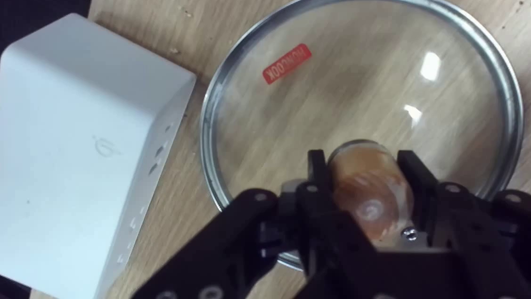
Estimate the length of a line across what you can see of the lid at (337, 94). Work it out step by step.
Actual size: about 17.1 cm
Endpoints: (204, 100), (518, 86)
Apparent size = sqrt((518 - 204)^2 + (100 - 86)^2) = 314 px
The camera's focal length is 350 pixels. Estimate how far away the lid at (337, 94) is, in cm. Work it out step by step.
Distance = focal length * actual size / apparent size = 350 * 17.1 / 314 = 19.1 cm
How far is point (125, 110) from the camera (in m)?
0.160
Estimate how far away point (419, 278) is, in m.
0.086
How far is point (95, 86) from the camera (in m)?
0.160
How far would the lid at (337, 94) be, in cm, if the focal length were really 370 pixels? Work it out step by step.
Distance = focal length * actual size / apparent size = 370 * 17.1 / 314 = 20.1 cm
